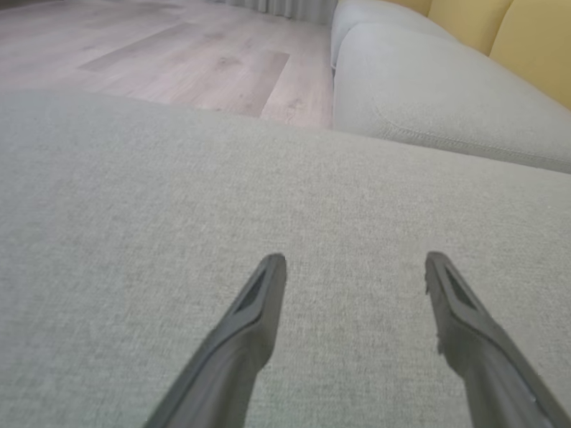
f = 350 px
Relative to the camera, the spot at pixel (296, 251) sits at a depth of 0.202 m.
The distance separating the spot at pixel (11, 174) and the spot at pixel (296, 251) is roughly 0.188 m.
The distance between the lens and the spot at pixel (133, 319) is 0.164 m.
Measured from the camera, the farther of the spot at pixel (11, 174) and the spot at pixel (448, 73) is the spot at pixel (448, 73).
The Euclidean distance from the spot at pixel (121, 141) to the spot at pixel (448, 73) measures 0.713 m.
